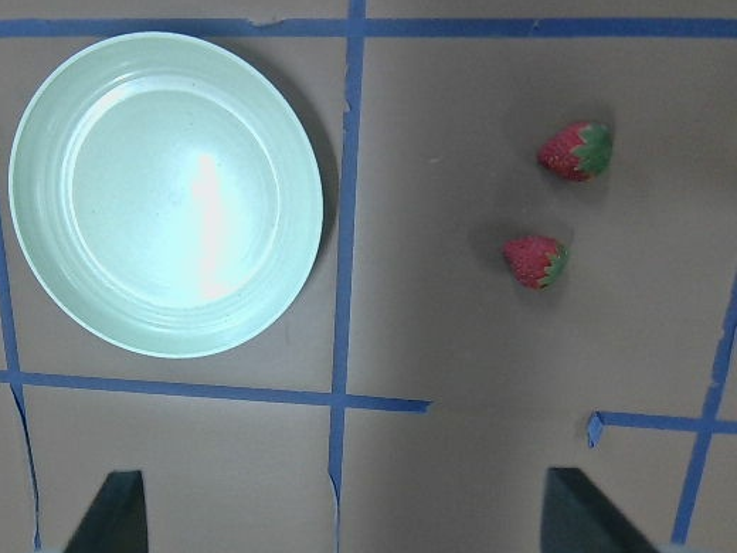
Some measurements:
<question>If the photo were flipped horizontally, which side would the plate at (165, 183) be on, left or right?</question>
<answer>right</answer>
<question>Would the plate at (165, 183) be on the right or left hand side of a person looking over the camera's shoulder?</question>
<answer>left</answer>
